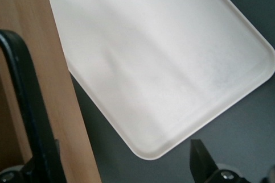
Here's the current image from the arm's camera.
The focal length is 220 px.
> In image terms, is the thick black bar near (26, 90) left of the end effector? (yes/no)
Yes.
